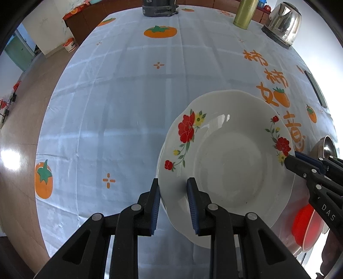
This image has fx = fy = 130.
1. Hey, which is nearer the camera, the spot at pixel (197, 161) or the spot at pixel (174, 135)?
I'd say the spot at pixel (174, 135).
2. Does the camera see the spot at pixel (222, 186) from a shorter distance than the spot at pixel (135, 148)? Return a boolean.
True
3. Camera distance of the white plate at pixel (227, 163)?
I'd say 5.5 in.
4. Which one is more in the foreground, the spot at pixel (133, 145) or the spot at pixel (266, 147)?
The spot at pixel (266, 147), by the look of it.
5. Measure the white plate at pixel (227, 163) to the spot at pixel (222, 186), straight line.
About 1.1 in, straight-line.
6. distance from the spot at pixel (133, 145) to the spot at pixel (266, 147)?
I get 7.1 in.
